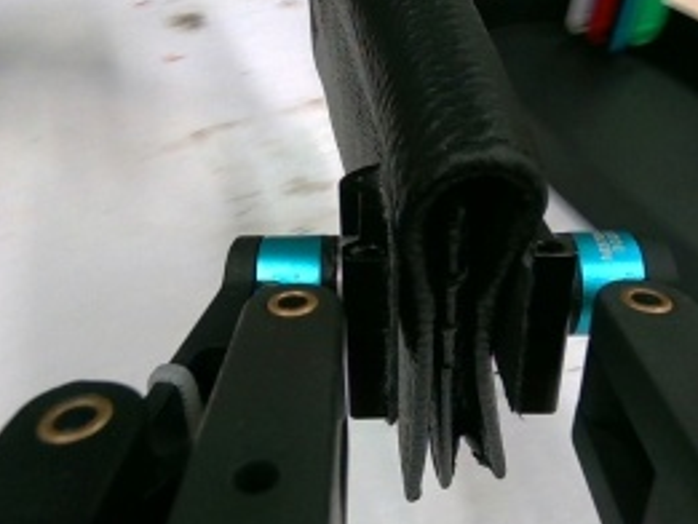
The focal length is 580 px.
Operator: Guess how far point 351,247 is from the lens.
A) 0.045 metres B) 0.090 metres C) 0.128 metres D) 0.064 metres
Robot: B)
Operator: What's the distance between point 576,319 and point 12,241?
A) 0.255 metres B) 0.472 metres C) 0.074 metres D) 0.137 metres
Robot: A)
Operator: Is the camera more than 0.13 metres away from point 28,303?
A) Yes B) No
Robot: A)
